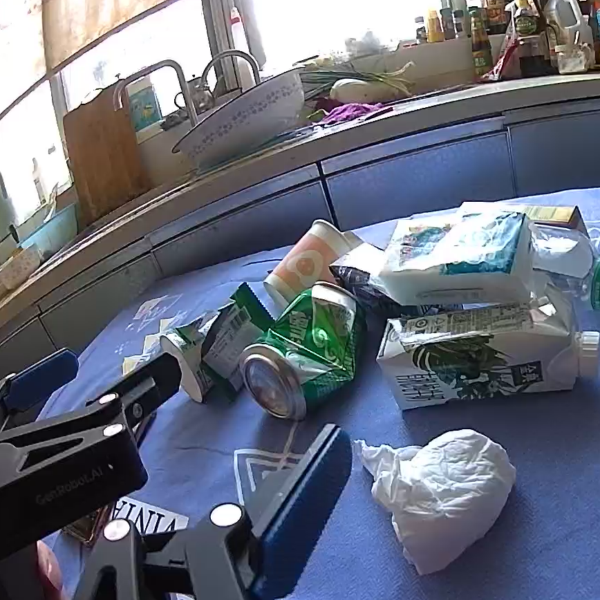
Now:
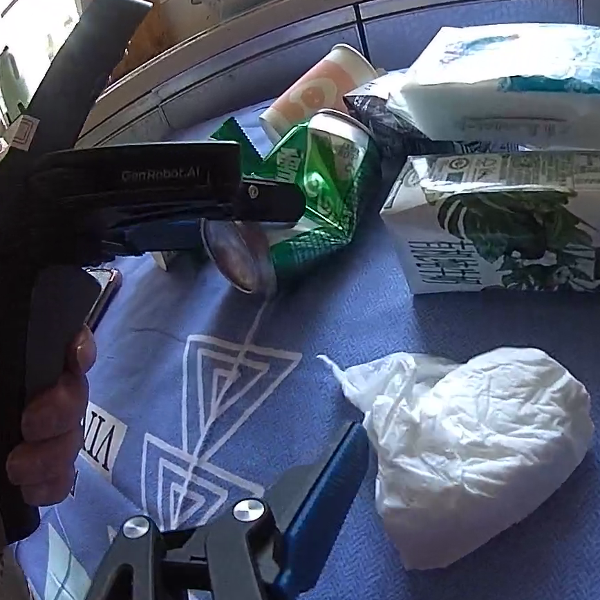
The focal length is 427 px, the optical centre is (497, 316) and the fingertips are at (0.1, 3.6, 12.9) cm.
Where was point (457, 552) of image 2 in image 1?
[448, 559]
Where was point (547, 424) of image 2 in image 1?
[483, 472]
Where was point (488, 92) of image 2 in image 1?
[434, 276]
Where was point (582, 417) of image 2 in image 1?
[503, 464]
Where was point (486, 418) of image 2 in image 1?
[448, 475]
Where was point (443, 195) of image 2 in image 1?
[414, 346]
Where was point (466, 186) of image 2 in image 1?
[428, 338]
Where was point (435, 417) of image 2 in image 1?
[419, 480]
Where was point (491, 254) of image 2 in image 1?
[447, 379]
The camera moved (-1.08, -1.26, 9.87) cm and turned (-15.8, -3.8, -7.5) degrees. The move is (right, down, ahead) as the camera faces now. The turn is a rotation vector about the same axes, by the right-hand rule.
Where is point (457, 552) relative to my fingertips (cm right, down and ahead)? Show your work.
In image 1: (448, 559)
Lens distortion: too large to triangulate
Estimated depth ≈ 11.6 cm
Right of the camera ≈ -1.2 cm
Down from the camera ≈ 7.2 cm
From the fingertips = (right, down, depth) - fingertips = (-1.2, 7.2, 11.6) - (0.1, 3.6, 12.9) = (-1.3, 3.6, -1.3) cm
Would the fingertips close on that exact spot? no
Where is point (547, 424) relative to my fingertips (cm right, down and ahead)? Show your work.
In image 1: (483, 472)
Lens distortion: too large to triangulate
Estimated depth ≈ 12.0 cm
Right of the camera = (x - centre x) · depth / focal length = (547 - 497) · 12.0 / 427 = 1.4 cm
Down from the camera = (y - centre y) · depth / focal length = (424 - 316) · 12.0 / 427 = 3.0 cm
From the fingertips = (right, down, depth) - fingertips = (1.4, 3.0, 12.0) - (0.1, 3.6, 12.9) = (1.3, -0.6, -0.9) cm
Would the fingertips close on that exact spot? yes
